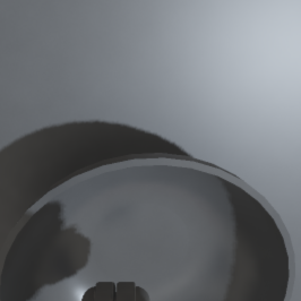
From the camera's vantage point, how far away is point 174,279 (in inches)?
8.55

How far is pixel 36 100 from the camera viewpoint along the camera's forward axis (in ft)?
0.57

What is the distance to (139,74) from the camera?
0.576 ft

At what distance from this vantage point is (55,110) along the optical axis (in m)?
0.18

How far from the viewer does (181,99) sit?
0.18 meters

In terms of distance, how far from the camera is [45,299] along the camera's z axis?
195mm

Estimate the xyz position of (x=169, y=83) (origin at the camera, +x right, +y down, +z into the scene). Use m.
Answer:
(0.009, -0.032, 0.179)

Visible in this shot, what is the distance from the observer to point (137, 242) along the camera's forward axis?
205 millimetres

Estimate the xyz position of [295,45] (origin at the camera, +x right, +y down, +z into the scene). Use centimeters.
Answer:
(6.8, -4.9, 18.0)

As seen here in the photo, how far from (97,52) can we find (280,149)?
105mm

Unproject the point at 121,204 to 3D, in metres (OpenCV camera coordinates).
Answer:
(-0.015, 0.028, 0.195)

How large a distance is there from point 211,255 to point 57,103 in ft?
0.38

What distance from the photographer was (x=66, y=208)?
184 mm

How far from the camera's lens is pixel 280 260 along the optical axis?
18.1 centimetres
